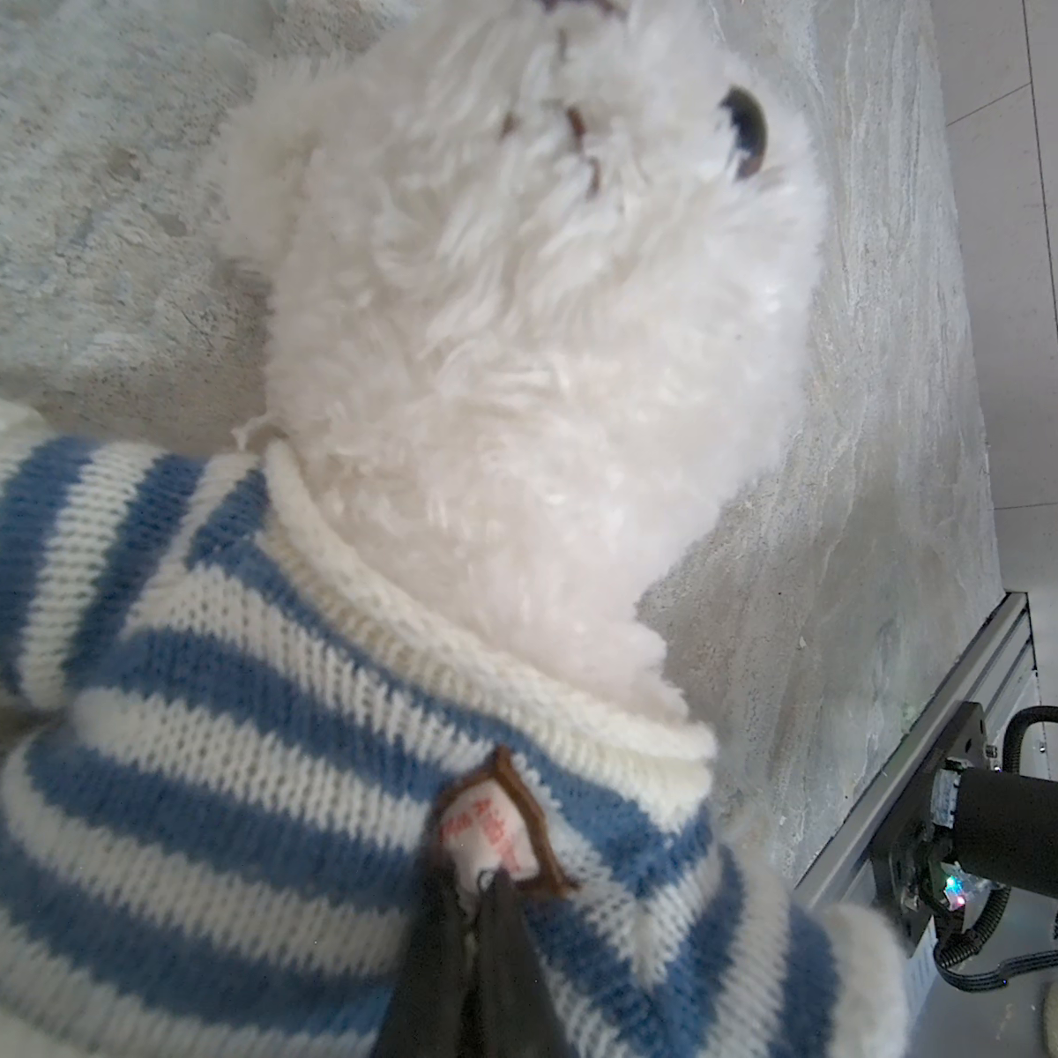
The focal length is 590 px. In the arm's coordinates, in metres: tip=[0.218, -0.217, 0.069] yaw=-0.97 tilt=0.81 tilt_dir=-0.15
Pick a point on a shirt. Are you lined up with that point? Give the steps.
Shirt: pixel (218, 750)
Spot straight below the gripper: (306, 807)
Offset right in the image ≈ -0.037 m
Offset up in the image ≈ 0.028 m
Image right, in the arm's axes = (cos(yaw), sin(yaw)) = (cos(-0.97), sin(-0.97)) = (0.565, -0.825)
Image up, in the arm's axes = (-sin(yaw), cos(yaw)) = (0.825, 0.565)
Move = offset right · image right + offset up · image up = -0.037 · (0.565, -0.825) + 0.028 · (0.825, 0.565) = (0.002, 0.046) m
New position = tip + move = (0.218, -0.217) + (0.002, 0.046) = (0.220, -0.171) m
Length of the move = √(0.002² + 0.046²) = 0.046 m
Lined up (within 0.02 m)? 0.046 ≥ 0.02, so no
